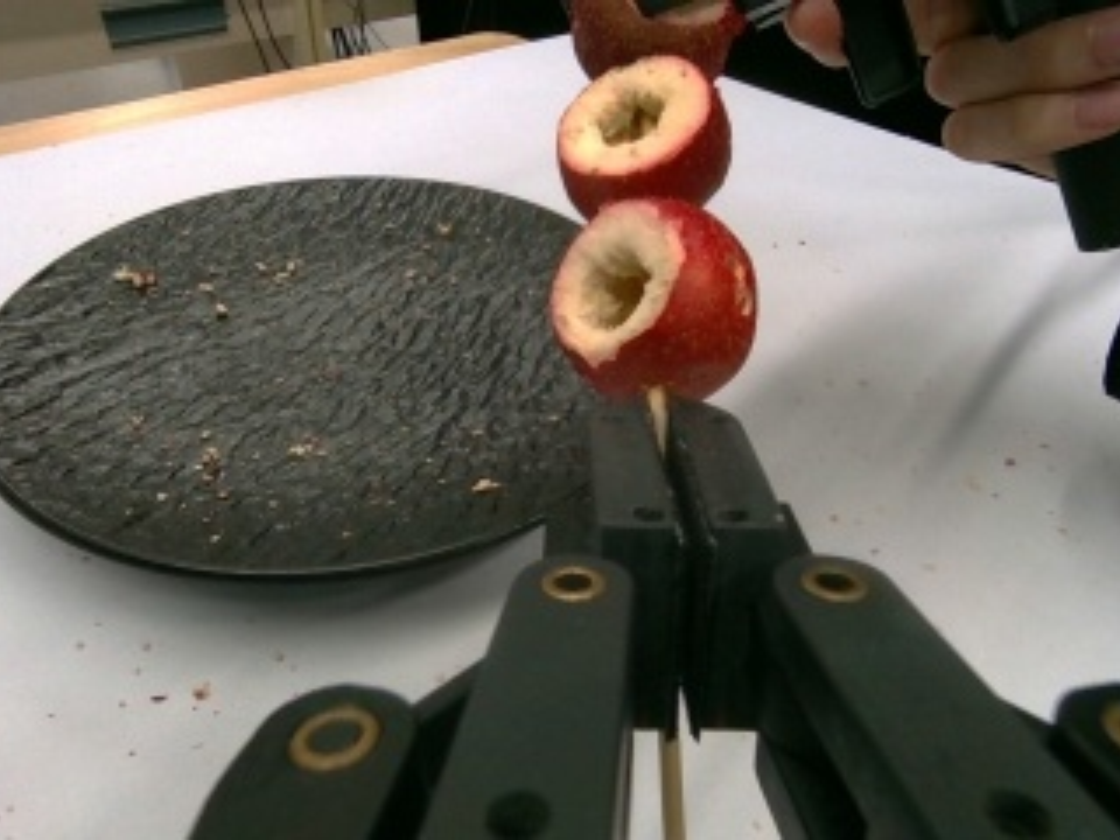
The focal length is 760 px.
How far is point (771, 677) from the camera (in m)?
0.074
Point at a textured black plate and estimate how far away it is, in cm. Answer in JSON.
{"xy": [194, 369], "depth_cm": 23.4}
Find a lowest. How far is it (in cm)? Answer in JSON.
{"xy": [652, 295], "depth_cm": 10.2}
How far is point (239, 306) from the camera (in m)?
0.262
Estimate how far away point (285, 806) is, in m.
0.050
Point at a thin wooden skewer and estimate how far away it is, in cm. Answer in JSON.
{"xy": [656, 414], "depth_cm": 10.6}
